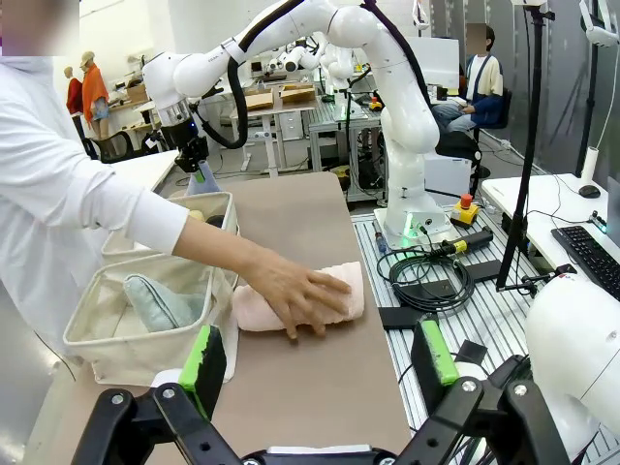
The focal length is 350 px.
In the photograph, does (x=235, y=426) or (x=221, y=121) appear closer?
(x=235, y=426)

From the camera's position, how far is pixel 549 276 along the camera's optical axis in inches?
30.56

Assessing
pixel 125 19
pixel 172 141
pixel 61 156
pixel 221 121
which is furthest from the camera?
pixel 221 121

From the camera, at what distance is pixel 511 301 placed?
0.80m

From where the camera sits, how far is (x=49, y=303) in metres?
0.60

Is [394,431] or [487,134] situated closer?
[394,431]

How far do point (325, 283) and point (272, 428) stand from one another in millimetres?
247

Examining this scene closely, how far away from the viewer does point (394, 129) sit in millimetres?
887

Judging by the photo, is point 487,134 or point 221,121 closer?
point 487,134

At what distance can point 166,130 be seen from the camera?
812mm

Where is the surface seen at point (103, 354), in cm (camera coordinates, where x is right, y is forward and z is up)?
(-33.4, 47.8, -19.0)

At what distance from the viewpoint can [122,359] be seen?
0.49m

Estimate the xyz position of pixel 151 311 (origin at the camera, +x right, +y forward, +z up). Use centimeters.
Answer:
(-23.3, 47.5, -11.1)

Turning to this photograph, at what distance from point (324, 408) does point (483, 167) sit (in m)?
3.52

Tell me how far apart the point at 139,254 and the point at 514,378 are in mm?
806

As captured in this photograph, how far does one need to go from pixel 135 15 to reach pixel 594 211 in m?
5.03

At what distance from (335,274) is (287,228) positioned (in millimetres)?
324

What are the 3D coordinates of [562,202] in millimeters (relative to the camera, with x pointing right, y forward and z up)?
(910, 1027, 121)

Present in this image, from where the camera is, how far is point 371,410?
479 millimetres

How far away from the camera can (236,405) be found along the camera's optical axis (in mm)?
504

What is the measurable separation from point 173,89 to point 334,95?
2546 millimetres

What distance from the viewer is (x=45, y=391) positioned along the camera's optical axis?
1371 millimetres

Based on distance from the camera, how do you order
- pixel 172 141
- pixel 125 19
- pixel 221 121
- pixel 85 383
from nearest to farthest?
pixel 85 383 → pixel 172 141 → pixel 125 19 → pixel 221 121
